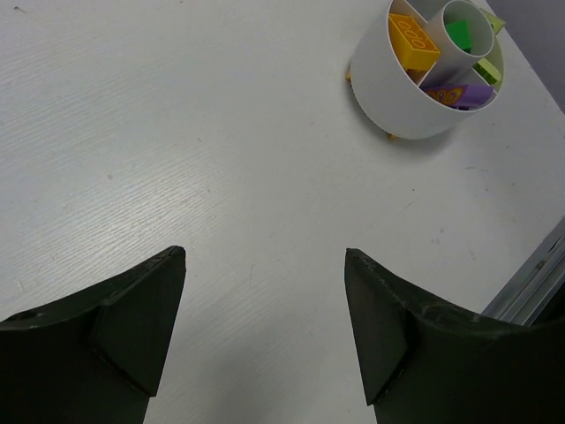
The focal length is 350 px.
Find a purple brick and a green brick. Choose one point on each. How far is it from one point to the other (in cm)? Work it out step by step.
Purple brick: at (463, 93), depth: about 31.8 cm
Green brick: at (457, 34), depth: about 33.6 cm
Gap across the image: about 6.4 cm
Depth gap = 33.6 - 31.8 = 1.8 cm
Total distance = sqrt(gap across the image^2 + depth gap^2) = sqrt(6.4^2 + 1.8^2) = 6.6 cm
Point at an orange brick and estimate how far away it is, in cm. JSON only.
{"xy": [413, 41], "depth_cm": 32.3}
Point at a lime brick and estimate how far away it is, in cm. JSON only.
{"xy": [486, 71], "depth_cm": 35.8}
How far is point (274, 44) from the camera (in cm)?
39.8
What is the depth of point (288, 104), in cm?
38.6
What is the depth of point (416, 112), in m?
0.353
